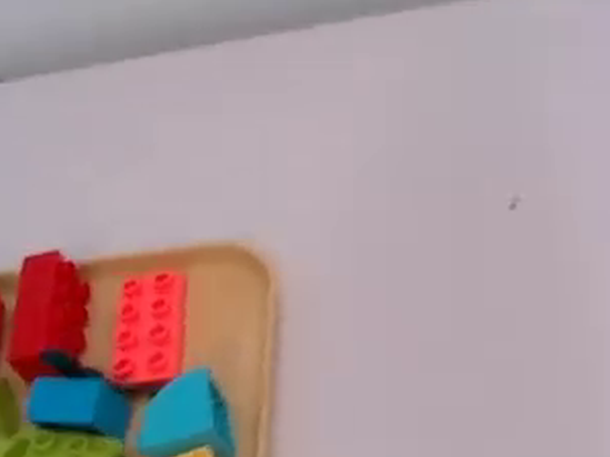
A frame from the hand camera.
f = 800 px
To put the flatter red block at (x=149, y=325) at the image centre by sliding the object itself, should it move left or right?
right
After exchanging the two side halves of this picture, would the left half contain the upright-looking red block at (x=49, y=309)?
no
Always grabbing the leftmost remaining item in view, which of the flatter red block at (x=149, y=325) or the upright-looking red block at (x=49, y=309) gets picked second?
the flatter red block
